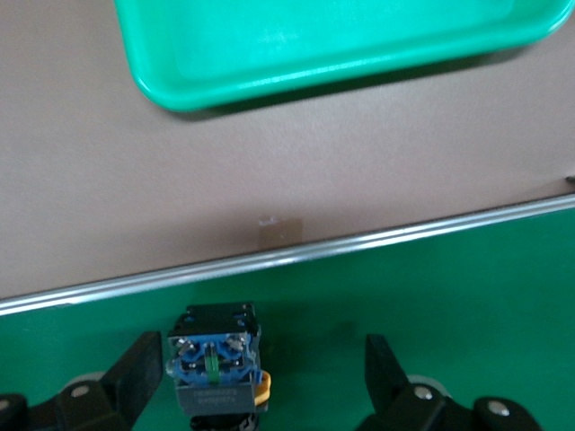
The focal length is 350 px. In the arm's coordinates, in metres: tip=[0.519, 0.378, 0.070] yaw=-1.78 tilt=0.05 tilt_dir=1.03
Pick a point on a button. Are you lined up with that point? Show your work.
Button: pixel (216, 373)
Going straight down, the gripper lands at: (266, 343)
Error right in the picture: about -0.017 m
Error up in the picture: about 0.000 m
Picture right, in the arm's axes = (cos(yaw), sin(yaw)) = (cos(-1.78), sin(-1.78)) = (-0.208, -0.978)
Picture up, in the arm's axes = (-sin(yaw), cos(yaw)) = (0.978, -0.208)
Move = error right * picture right + error up * picture up = -0.017 * (-0.208, -0.978) + 0.000 * (0.978, -0.208) = (0.004, 0.017) m
Goal = tip + move = (0.519, 0.378) + (0.004, 0.017) = (0.523, 0.395) m
Length of the move = sqrt(0.004^2 + 0.017^2) = 0.017 m
Lined up (within 0.02 m)? 0.017 < 0.02, so yes
